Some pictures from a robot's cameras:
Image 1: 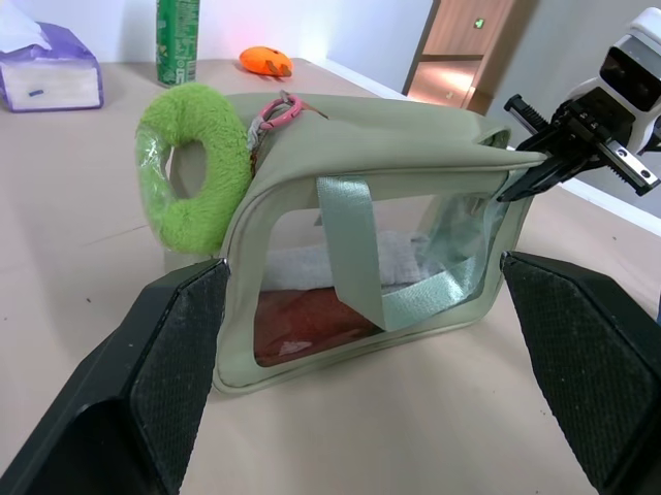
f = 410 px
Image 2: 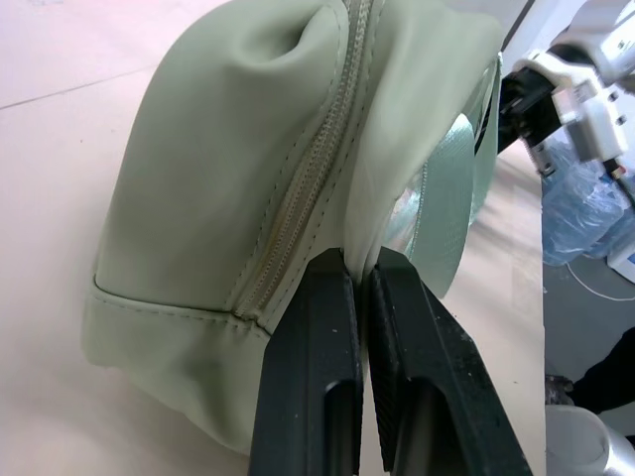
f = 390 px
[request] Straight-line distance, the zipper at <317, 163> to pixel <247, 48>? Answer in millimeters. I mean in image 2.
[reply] 31
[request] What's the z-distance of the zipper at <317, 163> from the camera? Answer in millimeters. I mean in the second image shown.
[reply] 97
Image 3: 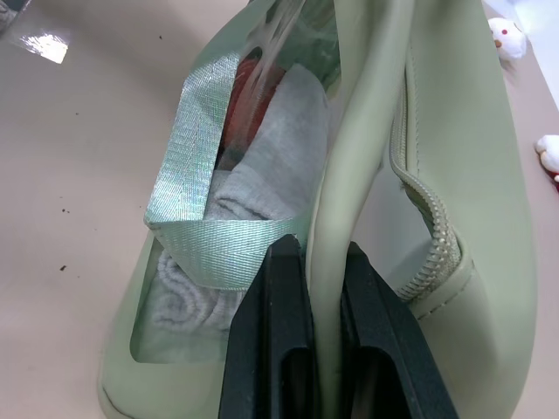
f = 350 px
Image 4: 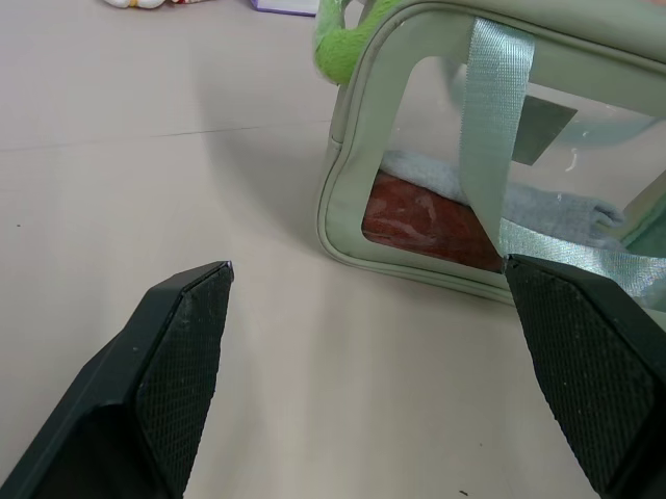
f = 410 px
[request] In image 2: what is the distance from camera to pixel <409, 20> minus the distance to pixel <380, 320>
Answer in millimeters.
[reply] 22
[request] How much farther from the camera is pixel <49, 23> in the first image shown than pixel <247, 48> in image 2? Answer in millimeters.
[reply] 370
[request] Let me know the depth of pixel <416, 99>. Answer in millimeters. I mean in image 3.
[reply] 105
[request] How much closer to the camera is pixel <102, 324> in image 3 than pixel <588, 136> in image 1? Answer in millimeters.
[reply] 127
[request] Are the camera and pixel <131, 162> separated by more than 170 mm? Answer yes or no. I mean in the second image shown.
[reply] no
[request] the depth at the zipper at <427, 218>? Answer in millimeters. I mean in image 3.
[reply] 83
